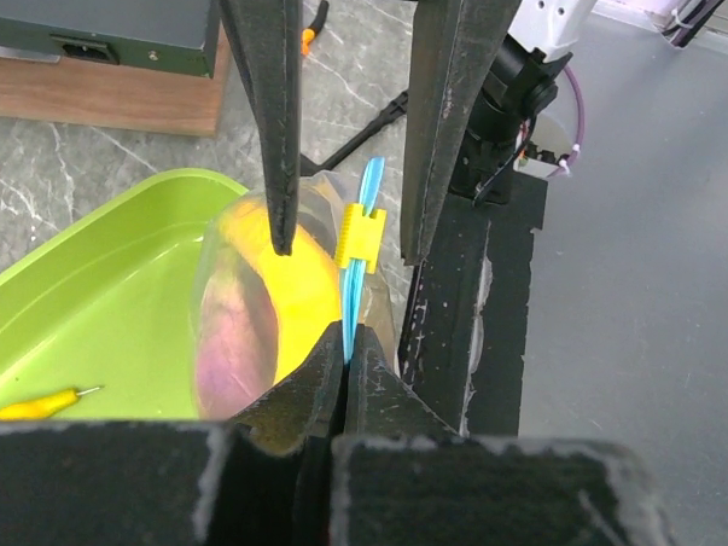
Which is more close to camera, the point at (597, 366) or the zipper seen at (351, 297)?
The zipper seen at (351, 297).
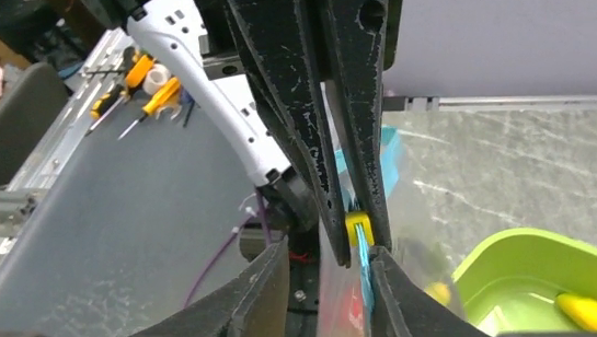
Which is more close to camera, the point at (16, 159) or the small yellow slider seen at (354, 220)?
The small yellow slider seen at (354, 220).
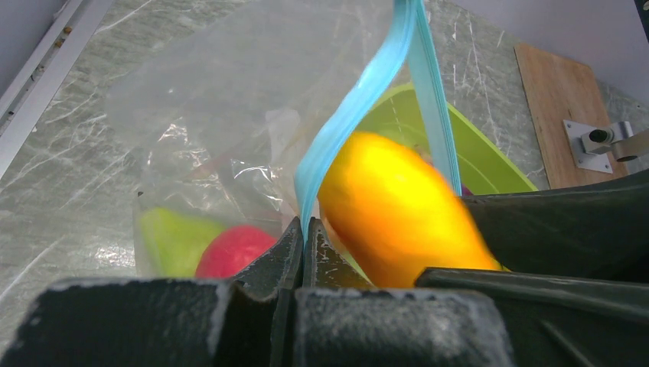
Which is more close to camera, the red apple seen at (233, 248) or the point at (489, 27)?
The red apple seen at (233, 248).
